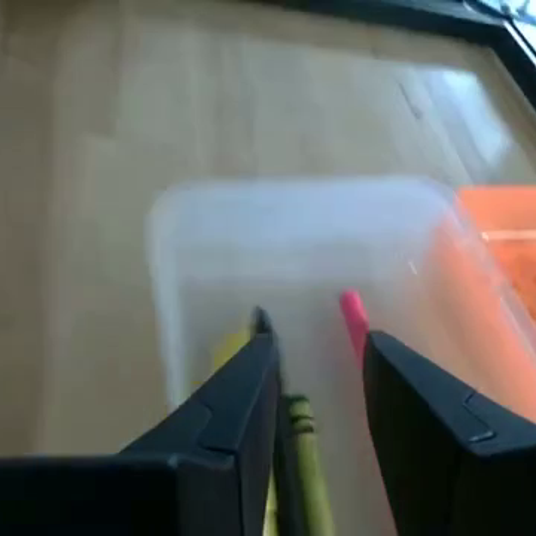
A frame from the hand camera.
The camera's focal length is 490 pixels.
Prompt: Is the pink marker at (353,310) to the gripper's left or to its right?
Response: right

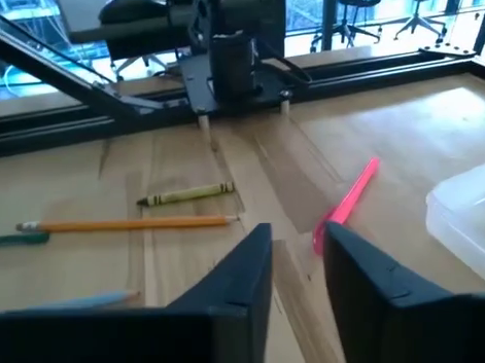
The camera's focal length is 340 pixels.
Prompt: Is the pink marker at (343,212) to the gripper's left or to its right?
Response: right

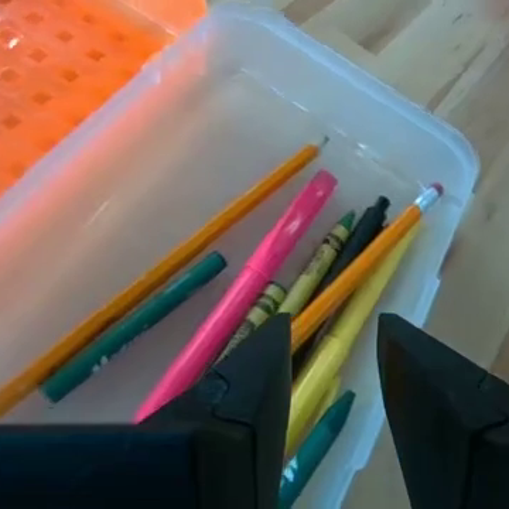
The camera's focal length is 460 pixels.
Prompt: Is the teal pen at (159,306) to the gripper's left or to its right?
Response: left

